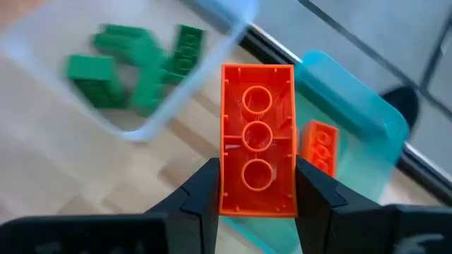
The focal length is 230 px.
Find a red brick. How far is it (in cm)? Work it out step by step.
Position in the image: (258, 147)
Opposite edges: (258, 216), (261, 64)
Apparent size = sqrt((261 - 258)^2 + (216 - 64)^2) = 152 px
True size: about 6.4 cm
Depth = focal length * true size / apparent size = 230 * 6.4 / 152 = 9.7 cm
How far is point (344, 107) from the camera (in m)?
0.266
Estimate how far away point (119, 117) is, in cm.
23.2
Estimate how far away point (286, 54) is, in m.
0.283
